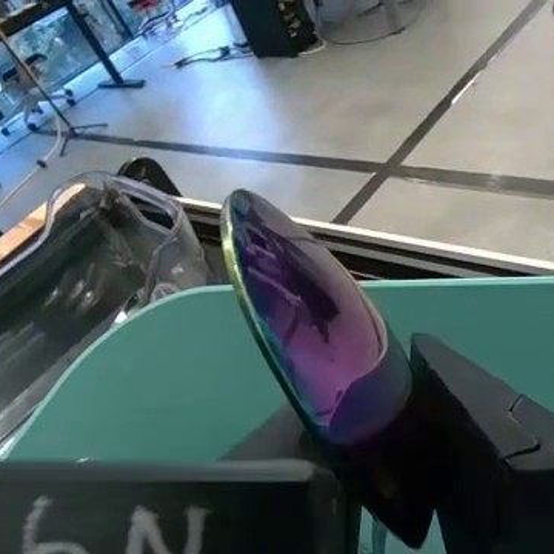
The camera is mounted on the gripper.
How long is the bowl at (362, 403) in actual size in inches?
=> At full length, the bowl at (362, 403) measures close to 1.7 inches.
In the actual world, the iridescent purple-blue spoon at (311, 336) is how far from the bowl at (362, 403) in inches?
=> The vector from the iridescent purple-blue spoon at (311, 336) to the bowl at (362, 403) has a length of 0.5 inches.
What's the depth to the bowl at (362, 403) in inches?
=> The bowl at (362, 403) has a depth from the camera of 2.8 inches.
